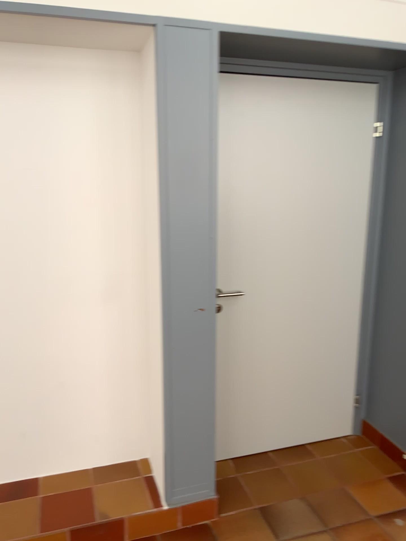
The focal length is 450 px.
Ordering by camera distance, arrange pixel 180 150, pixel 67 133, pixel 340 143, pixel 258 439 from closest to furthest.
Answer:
pixel 180 150 < pixel 67 133 < pixel 340 143 < pixel 258 439

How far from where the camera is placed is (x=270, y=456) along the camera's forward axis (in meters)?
2.62

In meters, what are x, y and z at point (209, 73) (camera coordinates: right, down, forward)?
(0.03, -0.78, 1.84)

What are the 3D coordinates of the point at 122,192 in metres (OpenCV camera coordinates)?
(-0.38, -0.35, 2.15)

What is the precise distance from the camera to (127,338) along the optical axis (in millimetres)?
2289

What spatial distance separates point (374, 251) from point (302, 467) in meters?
1.29

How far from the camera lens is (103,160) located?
2.09 meters

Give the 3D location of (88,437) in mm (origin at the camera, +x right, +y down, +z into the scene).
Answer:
(-587, 896, 2320)

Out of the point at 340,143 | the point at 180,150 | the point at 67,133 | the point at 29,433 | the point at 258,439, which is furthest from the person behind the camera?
the point at 258,439

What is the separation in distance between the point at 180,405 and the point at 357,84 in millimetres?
1895

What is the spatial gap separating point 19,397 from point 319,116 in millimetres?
2092

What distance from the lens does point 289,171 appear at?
2398mm

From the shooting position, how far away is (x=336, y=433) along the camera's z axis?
2832 millimetres

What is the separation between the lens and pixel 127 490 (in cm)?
217

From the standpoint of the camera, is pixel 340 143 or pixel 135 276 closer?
pixel 135 276

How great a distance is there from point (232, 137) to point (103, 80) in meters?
0.67

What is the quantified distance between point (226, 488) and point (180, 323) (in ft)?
3.36

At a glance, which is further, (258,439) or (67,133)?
(258,439)

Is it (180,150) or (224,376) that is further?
(224,376)

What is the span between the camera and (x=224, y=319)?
8.02 ft

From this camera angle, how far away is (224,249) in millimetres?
2365

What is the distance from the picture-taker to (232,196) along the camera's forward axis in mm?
2326

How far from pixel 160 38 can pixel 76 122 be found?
0.58 metres
